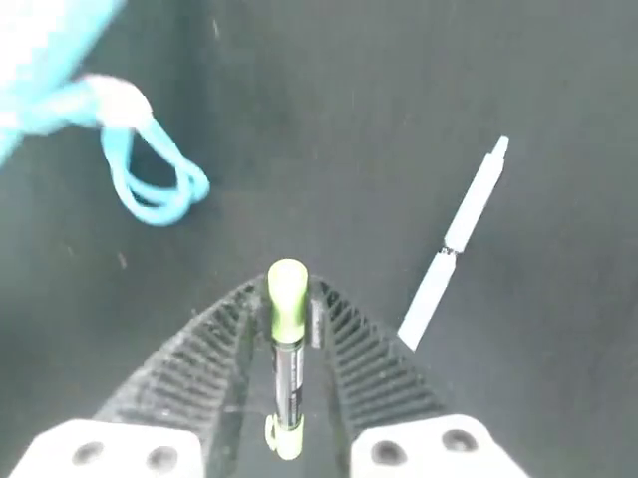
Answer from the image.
- 3D distance between the point at (268, 46) and the marker at (287, 344): 179 mm
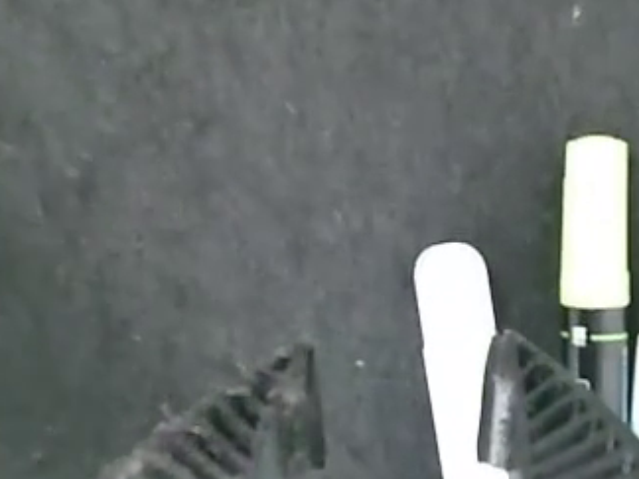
- 3D distance between the yellow-green-capped pen at (592, 225) and the point at (537, 227): 12 mm
